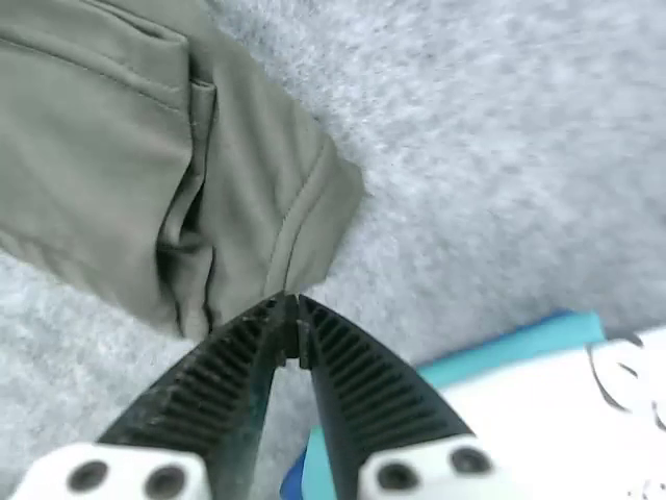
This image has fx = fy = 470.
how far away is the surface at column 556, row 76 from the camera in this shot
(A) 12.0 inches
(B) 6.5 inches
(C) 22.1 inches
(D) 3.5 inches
(B)
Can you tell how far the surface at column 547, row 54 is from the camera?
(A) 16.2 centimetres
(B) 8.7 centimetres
(A)
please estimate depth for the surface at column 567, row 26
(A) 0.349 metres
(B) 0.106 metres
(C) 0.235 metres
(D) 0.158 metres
(D)
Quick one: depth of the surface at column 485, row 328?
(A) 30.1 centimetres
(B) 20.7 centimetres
(B)
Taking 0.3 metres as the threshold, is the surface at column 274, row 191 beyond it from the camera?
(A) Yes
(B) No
(B)
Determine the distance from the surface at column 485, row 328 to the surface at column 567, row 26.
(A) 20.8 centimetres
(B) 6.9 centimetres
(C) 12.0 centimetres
(C)
